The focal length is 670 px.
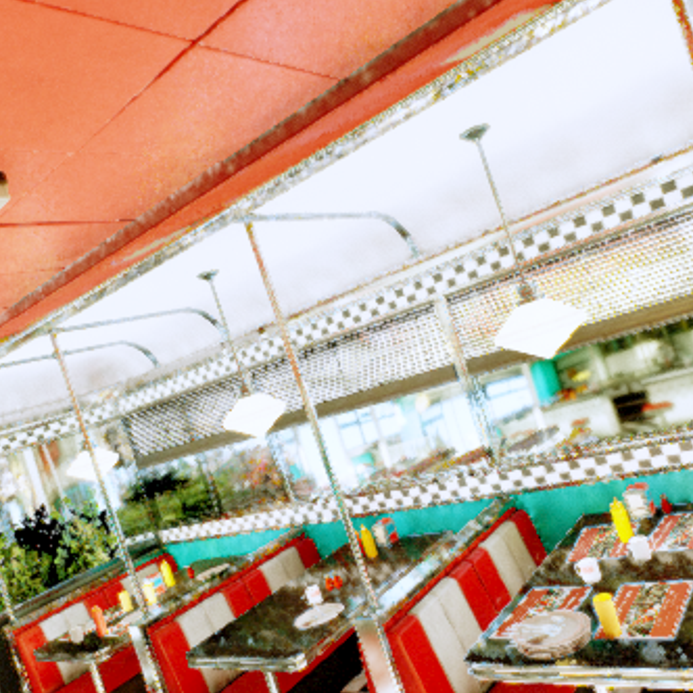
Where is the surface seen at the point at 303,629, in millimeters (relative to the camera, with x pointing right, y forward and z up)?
(-238, 3802, -1627)

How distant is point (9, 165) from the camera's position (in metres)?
2.22

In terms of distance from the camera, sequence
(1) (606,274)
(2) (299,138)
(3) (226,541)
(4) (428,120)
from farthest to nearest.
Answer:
(3) (226,541) > (1) (606,274) > (4) (428,120) > (2) (299,138)

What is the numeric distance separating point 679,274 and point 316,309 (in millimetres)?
2481

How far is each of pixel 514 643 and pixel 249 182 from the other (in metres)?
2.22

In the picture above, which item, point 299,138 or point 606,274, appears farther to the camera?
point 606,274

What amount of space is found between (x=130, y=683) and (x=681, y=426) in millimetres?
4943

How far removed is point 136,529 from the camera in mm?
7131

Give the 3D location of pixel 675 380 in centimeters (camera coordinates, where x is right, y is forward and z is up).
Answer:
(187, 371, -20)

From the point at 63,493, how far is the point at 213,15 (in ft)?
21.3

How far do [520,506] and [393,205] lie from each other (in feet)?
7.01

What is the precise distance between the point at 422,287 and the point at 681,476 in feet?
6.50

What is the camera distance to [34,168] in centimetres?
229

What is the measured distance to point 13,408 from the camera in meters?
6.03

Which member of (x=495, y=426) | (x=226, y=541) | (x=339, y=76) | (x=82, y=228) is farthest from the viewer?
(x=226, y=541)

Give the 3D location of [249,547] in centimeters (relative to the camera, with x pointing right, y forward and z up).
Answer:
(-88, 612, -186)

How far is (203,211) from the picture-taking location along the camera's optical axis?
9.42 feet

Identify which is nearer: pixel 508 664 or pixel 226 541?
pixel 508 664

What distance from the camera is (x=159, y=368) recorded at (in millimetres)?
6243

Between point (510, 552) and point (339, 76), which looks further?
point (510, 552)

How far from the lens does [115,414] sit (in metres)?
6.93

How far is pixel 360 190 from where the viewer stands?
351cm

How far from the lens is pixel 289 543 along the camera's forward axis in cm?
549
